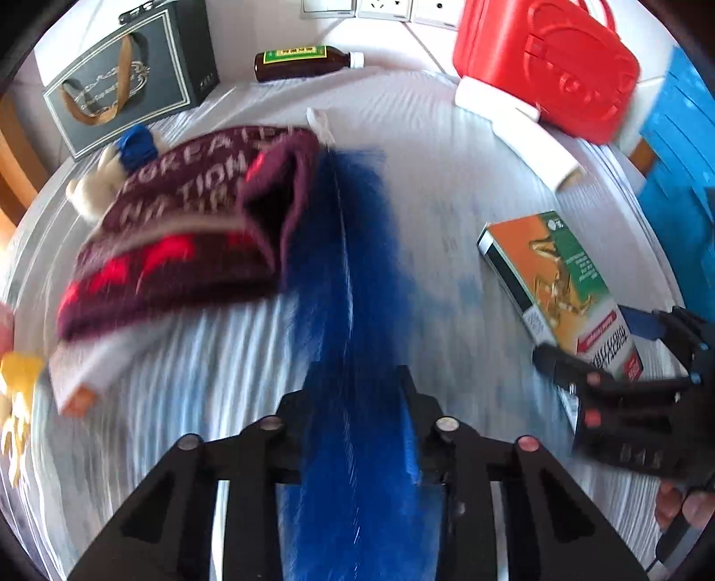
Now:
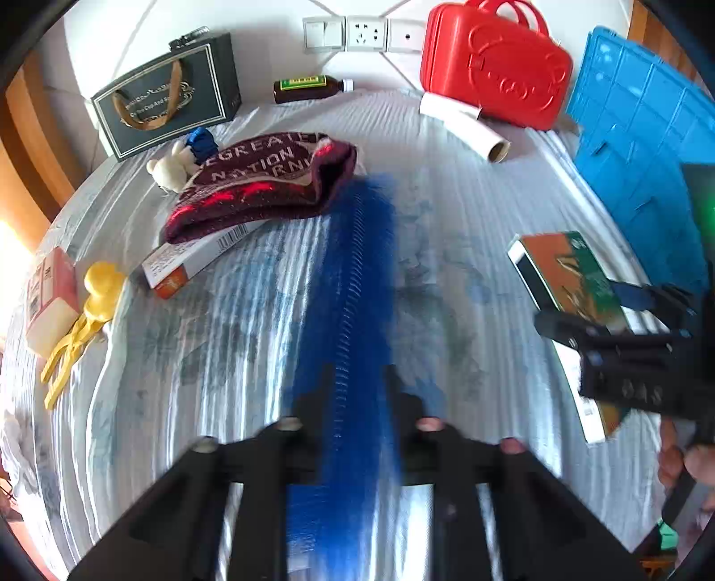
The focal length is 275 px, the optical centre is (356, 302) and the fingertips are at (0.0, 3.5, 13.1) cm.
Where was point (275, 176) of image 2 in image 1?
[209, 213]
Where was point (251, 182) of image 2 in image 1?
[161, 235]
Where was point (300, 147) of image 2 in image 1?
[259, 152]
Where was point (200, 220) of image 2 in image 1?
[89, 316]
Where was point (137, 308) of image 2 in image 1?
[56, 423]
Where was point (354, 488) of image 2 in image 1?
out of view
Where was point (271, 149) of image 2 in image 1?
[213, 159]
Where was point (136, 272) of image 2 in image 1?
[48, 369]
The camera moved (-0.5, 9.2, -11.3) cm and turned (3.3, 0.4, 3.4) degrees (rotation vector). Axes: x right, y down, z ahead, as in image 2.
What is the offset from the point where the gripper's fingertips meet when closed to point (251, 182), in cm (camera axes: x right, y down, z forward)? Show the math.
Match in image 1: (161, 235)
Lens distortion: too large to triangulate
Depth by eye: about 22.8 cm
Right of the camera: about -9.9 cm
Down from the camera: about -11.3 cm
Offset = (right, down, depth) - fingertips = (-9.9, -11.3, 22.8) - (0.0, 3.5, 13.1) = (-9.9, -14.8, 9.7) cm
Is that point where the fingertips would close? no
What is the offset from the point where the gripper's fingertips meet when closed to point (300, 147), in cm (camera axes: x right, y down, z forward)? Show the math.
Match in image 1: (259, 152)
Lens distortion: large, but it mostly cancels out here
With the camera's turn undone = (259, 152) rotated by (-3.3, -0.4, -3.4) degrees = (252, 177)
Disparity in x = 252 - 300 = -48 px
Pixels from centre = 252 - 356 = -104 px
Depth = (focal length * move right - pixels from centre * move ahead) / disparity = (275 * (-0.5) - (-104) * (-11.3)) / (-48) = (-137.5 - 1175.2) / (-48) = -1312.7 / (-48) = 27.3 cm
Right of the camera: about -6.5 cm
Down from the camera: about -17.6 cm
Offset = (right, down, depth) - fingertips = (-6.5, -17.6, 27.3) - (0.0, 3.5, 13.1) = (-6.5, -21.1, 14.2) cm
Is that point where the fingertips would close? no
